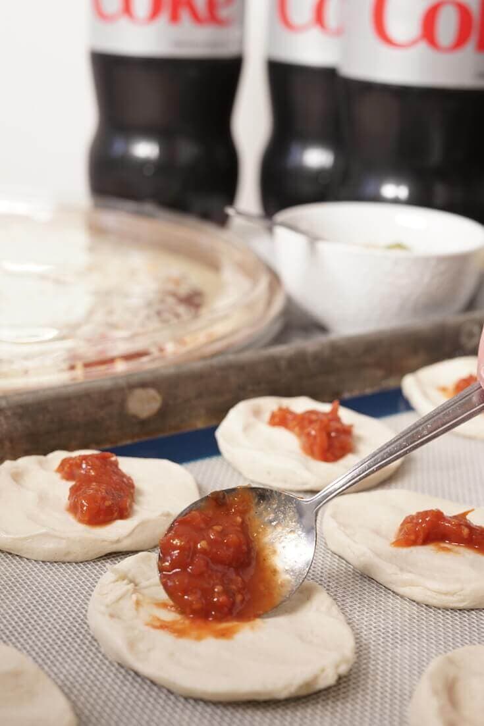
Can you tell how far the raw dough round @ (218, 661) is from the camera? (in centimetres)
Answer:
around 45.3 cm
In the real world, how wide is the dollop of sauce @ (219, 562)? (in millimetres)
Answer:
around 38 mm
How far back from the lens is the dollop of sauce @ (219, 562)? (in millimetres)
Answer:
around 477 mm
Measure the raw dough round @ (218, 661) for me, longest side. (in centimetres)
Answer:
around 8.6 cm
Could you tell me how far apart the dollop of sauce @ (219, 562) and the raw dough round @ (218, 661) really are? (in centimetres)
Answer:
around 3.7 cm
